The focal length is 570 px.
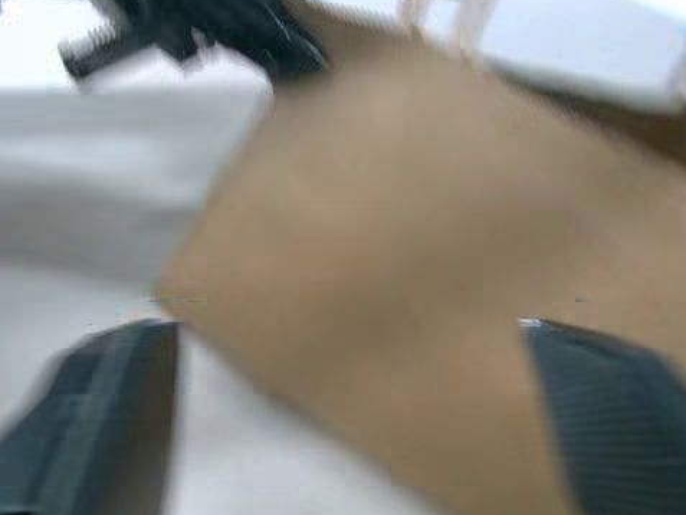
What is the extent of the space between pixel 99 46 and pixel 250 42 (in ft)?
0.246

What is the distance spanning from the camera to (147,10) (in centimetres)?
22.4

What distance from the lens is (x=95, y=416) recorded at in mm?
60

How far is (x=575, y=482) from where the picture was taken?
86mm

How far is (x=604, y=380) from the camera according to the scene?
80 millimetres

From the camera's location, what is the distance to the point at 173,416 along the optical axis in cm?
8.8

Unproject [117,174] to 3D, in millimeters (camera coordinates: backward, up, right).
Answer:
(-319, 48, -131)

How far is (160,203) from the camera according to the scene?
30.4 cm

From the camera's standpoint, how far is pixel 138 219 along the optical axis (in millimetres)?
292

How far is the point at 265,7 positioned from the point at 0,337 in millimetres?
175

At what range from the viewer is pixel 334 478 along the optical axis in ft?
0.661

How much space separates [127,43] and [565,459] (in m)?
0.229

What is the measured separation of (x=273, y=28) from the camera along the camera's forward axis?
21.1 centimetres

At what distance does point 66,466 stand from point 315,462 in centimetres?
16.0

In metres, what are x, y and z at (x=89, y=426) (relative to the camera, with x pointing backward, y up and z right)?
(-0.059, -0.019, -0.028)

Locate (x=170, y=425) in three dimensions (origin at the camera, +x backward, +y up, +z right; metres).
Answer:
(-0.085, -0.026, -0.027)
